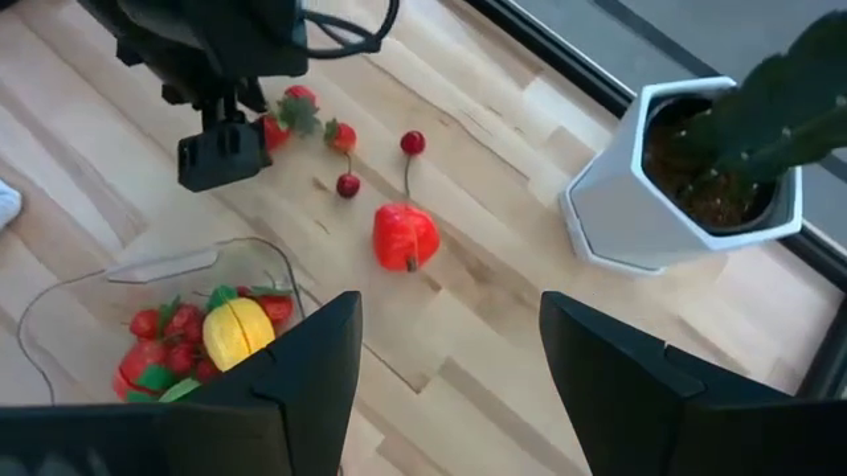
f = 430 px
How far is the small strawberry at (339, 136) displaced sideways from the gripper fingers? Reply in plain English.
The side offset from the fingertips to the small strawberry at (339, 136) works out to 9 centimetres to the left.
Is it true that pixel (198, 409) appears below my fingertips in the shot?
Yes.
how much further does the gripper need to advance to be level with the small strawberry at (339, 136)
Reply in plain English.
The approach depth from the fingertips to the small strawberry at (339, 136) is about 33 centimetres.
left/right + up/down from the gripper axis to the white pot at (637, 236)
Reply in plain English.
To line the gripper up with the white pot at (637, 236) in its own frame, it should move 16 centimetres to the right and 6 centimetres down.
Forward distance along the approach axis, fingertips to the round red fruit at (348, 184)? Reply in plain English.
The approach-axis offset between the TCP and the round red fruit at (348, 184) is 30 centimetres.
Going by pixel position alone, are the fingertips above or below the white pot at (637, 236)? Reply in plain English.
The fingertips appear below the white pot at (637, 236) in the picture.
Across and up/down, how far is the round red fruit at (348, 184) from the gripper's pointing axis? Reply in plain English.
Aligning the claw with the round red fruit at (348, 184) in gripper coordinates takes 8 centimetres to the left and 4 centimetres down.
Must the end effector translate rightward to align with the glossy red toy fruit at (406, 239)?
No.
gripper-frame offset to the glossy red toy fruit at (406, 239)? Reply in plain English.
The hand-frame displacement from the fingertips to the glossy red toy fruit at (406, 239) is 2 centimetres to the left, 8 centimetres down and 24 centimetres forward.
